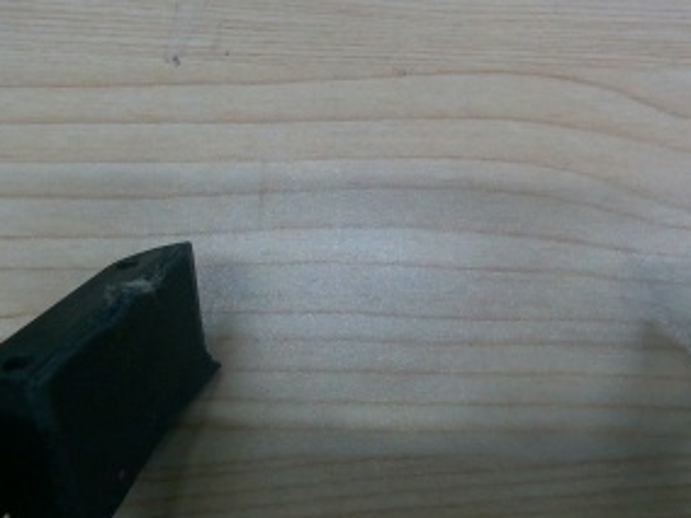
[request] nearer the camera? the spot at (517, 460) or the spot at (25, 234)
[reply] spot at (517, 460)
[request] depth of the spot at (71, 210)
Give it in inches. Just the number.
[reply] 4.5
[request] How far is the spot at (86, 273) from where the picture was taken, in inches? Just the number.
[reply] 4.2
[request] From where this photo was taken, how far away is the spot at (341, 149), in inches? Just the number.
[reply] 4.5
